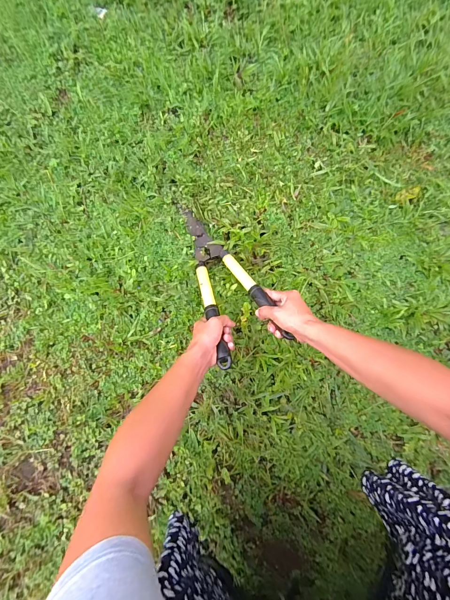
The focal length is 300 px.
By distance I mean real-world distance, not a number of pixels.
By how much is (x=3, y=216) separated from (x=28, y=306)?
26.7 cm

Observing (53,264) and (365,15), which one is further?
(365,15)

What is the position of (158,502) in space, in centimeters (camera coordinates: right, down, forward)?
(-13.2, 39.9, 58.6)

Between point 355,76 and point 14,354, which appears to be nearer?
point 14,354

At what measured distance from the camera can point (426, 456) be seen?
574mm

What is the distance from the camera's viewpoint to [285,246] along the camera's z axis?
722mm

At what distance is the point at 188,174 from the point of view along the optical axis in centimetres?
78.6

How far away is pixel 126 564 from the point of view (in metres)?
0.251

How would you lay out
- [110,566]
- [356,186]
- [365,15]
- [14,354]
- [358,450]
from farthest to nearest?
[365,15], [356,186], [14,354], [358,450], [110,566]

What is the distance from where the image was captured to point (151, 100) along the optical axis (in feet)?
2.771

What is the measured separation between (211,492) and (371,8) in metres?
1.432

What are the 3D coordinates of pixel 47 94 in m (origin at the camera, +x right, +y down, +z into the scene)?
(-0.501, -0.581, 0.842)

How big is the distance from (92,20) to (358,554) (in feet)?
5.006

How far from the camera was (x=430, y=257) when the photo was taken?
67.9cm

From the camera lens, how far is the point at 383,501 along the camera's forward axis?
0.457 metres

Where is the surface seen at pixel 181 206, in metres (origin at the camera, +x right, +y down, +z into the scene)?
(-0.111, -0.236, 0.754)

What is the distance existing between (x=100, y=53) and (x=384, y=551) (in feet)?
4.583

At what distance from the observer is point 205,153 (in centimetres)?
82.0

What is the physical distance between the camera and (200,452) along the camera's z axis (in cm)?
60.9

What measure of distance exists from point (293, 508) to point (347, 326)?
37.7 cm

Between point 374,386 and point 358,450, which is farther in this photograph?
point 358,450

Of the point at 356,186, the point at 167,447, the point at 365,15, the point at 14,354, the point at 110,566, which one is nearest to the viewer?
the point at 110,566

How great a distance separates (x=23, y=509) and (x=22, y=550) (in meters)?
0.066
